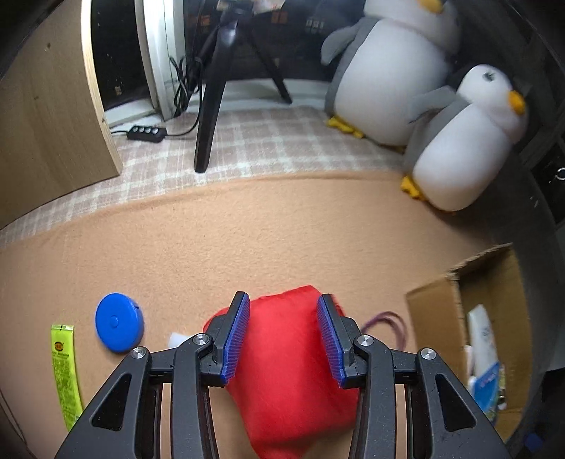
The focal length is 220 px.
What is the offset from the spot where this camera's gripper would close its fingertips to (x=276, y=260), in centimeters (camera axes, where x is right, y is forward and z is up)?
(-0.6, 5.6, 1.8)

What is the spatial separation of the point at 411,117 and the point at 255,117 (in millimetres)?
207

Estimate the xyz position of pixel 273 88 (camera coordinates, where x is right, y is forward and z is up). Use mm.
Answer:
(-17, 288, 244)

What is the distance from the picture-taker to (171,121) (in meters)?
0.251

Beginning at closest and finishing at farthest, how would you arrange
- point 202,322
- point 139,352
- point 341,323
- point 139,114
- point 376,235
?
point 139,352
point 341,323
point 202,322
point 376,235
point 139,114

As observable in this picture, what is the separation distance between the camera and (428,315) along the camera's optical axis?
15.1 centimetres

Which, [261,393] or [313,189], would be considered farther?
[313,189]

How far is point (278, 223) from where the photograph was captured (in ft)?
0.660

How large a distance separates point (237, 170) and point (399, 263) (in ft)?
0.651

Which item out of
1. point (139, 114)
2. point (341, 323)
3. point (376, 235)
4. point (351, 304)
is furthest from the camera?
point (139, 114)

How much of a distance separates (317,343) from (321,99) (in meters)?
0.357

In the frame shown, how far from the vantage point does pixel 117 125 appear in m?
0.239

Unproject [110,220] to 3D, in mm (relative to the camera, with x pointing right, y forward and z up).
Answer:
(-186, 179, 21)

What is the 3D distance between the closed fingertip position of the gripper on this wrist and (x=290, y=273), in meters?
0.053

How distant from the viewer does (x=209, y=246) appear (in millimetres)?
183

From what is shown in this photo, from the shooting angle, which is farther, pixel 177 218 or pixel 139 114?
pixel 139 114

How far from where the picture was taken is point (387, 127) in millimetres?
240

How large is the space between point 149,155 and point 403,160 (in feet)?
1.104

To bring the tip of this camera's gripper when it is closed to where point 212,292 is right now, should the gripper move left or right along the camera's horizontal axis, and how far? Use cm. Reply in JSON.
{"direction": "left", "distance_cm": 5.8}

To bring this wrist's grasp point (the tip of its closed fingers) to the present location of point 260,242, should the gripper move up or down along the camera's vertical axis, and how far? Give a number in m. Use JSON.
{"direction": "up", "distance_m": 0.033}

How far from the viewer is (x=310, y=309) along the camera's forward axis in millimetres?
138

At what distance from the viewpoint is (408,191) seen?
0.805ft

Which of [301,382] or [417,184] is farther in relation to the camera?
[417,184]

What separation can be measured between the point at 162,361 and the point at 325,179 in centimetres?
22.2

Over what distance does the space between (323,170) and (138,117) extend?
0.980 feet

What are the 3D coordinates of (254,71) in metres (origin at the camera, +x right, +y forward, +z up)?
(-0.047, 0.265, 0.266)

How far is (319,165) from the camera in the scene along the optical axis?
9.64 inches
